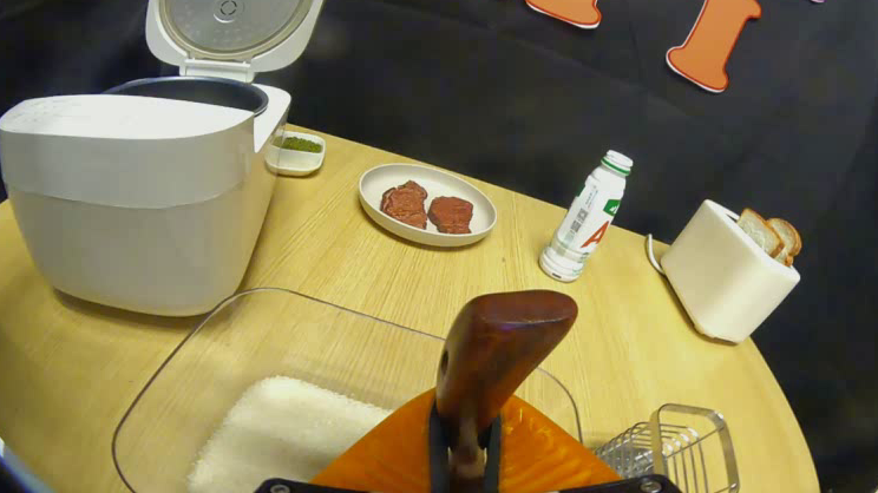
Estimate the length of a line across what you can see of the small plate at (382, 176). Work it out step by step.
True size ≈ 20.4 cm
Edges: (359, 191), (494, 220)
Size in the image = sqrt((494 - 359)^2 + (220 - 191)^2) = 138 px
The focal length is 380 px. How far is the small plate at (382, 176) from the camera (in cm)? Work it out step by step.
Depth = focal length * true size / size in the image = 380 * 20.4 / 138 = 56.2 cm
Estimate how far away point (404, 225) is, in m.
0.455
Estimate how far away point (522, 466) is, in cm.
8.5
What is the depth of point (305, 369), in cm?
25.4
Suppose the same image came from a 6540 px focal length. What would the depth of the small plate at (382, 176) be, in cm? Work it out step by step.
Depth = focal length * true size / size in the image = 6540 * 20.4 / 138 = 966.8 cm
